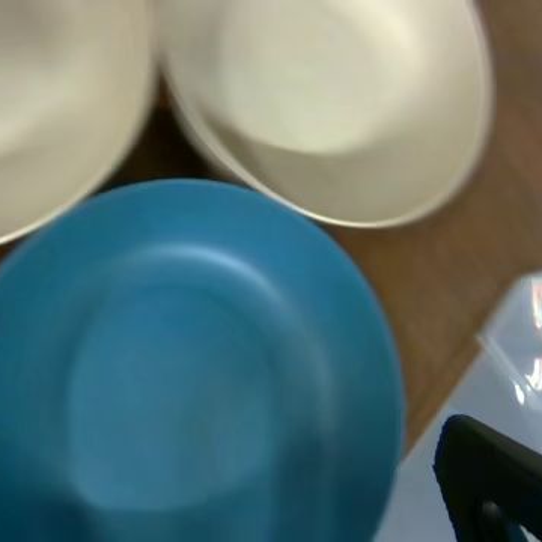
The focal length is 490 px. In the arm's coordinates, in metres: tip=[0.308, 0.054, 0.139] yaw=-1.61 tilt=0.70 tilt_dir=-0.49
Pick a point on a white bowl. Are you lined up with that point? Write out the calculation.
White bowl: pixel (333, 89)
Spot straight below the gripper: (102, 390)
Gap right in the picture ≈ 0.136 m
Gap up in the picture ≈ 0.182 m
Picture right, in the arm's axes = (cos(yaw), sin(yaw)) = (cos(-1.61), sin(-1.61)) = (-0.039, -0.999)
Picture up, in the arm's axes = (-sin(yaw), cos(yaw)) = (0.999, -0.039)
Move = gap right × picture right + gap up × picture up = 0.136 × (-0.039, -0.999) + 0.182 × (0.999, -0.039) = (0.177, -0.143) m
Goal = tip + move = (0.308, 0.054) + (0.177, -0.143) = (0.485, -0.089) m
Length of the move = √(0.177² + (-0.143)²) = 0.228 m
Lined up (within 0.02 m)? 0.228 ≥ 0.02, so no
